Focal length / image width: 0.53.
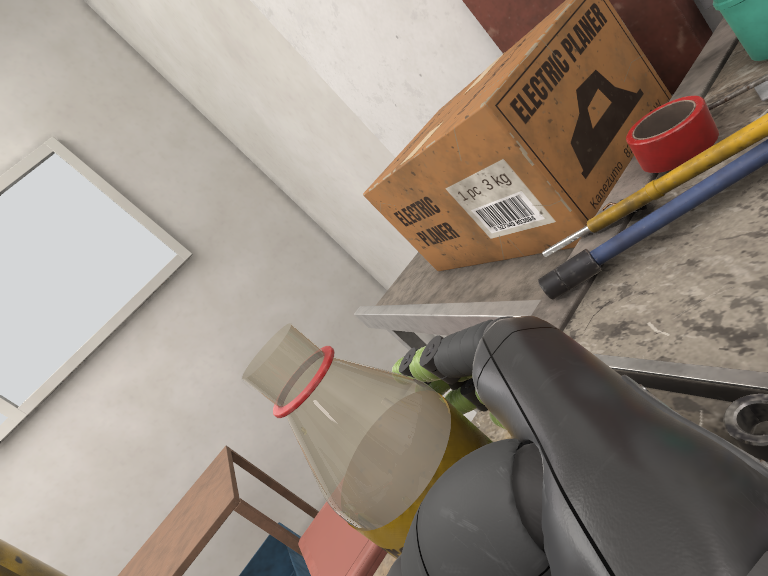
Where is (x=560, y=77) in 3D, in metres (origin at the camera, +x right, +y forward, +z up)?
(0.181, 0.428, 0.216)

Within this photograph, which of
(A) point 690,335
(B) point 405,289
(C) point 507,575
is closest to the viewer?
(C) point 507,575

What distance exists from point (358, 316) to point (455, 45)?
53.5 cm

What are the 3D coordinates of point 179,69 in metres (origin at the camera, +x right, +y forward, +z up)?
(-0.779, 1.586, 0.832)

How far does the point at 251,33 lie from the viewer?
1.113 metres

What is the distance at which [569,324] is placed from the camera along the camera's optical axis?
0.943 feet

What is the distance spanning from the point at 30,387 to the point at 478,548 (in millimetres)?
1954

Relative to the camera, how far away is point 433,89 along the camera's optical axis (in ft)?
2.837

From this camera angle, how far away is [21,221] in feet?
5.006

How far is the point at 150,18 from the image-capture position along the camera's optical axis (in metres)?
1.410

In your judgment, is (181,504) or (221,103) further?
(221,103)

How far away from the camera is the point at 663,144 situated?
1.021ft

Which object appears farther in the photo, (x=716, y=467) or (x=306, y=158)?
(x=306, y=158)

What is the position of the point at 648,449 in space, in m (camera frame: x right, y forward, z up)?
(0.045, 0.071, -0.028)

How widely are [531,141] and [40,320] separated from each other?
1822mm

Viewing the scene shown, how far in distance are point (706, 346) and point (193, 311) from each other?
181.3 cm

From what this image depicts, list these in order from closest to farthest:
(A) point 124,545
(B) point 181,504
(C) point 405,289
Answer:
1. (C) point 405,289
2. (B) point 181,504
3. (A) point 124,545

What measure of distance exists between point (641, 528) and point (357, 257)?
1940 millimetres

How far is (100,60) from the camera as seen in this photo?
1.658 m

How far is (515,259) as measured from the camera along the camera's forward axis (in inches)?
21.80

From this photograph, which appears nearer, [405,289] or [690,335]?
[690,335]

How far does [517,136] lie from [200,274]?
1.635 m

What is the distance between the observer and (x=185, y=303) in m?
1.732
